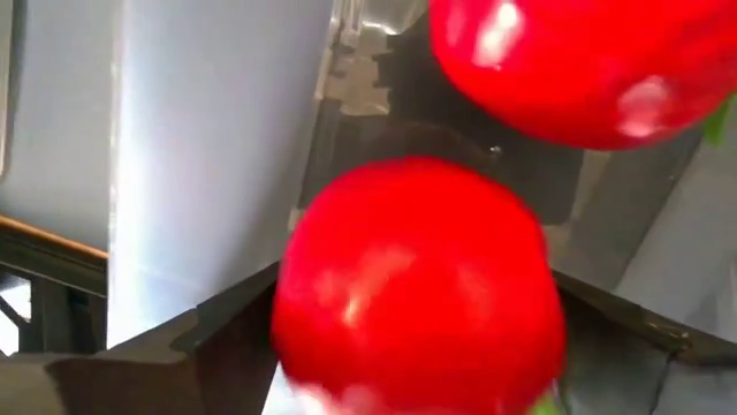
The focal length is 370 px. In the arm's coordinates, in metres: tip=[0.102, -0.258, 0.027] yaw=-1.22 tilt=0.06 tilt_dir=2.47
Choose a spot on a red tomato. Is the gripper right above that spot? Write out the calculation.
Red tomato: pixel (416, 287)
Where the gripper would land: (406, 276)
Error right in the image ≈ 0.000 m
Error up in the image ≈ 0.019 m, after correcting for the viewing angle (in raw pixels, the point is below the landing spot)
Image right, in the arm's axes = (cos(yaw), sin(yaw)) = (cos(-1.22), sin(-1.22)) = (0.344, -0.939)
Image up, in the arm's axes = (-sin(yaw), cos(yaw)) = (0.939, 0.344)
Move = error right · image right + error up · image up = 0.000 · (0.344, -0.939) + 0.019 · (0.939, 0.344) = (0.018, 0.007) m
Target = tip + move = (0.102, -0.258) + (0.018, 0.007) = (0.120, -0.251) m
Distance to move = √(0.018² + 0.007²) = 0.019 m
Lined up (within 0.02 m)? 0.019 < 0.02, so yes
